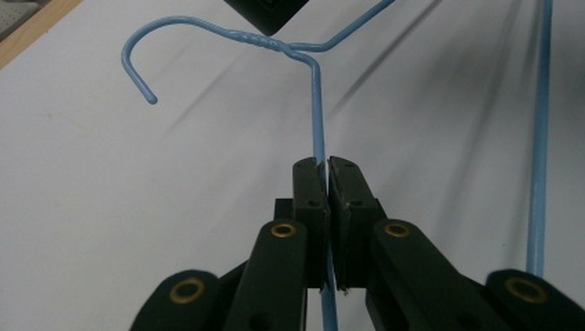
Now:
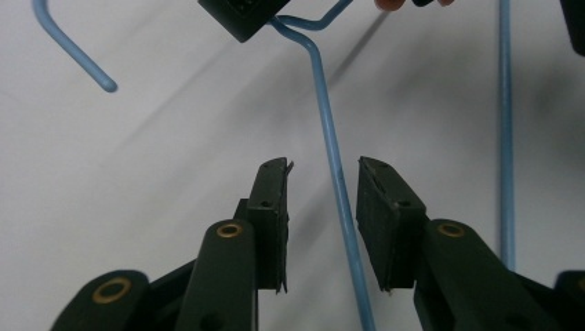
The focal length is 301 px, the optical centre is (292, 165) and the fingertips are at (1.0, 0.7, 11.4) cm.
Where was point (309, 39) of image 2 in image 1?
[313, 58]
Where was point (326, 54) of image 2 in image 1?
[329, 70]
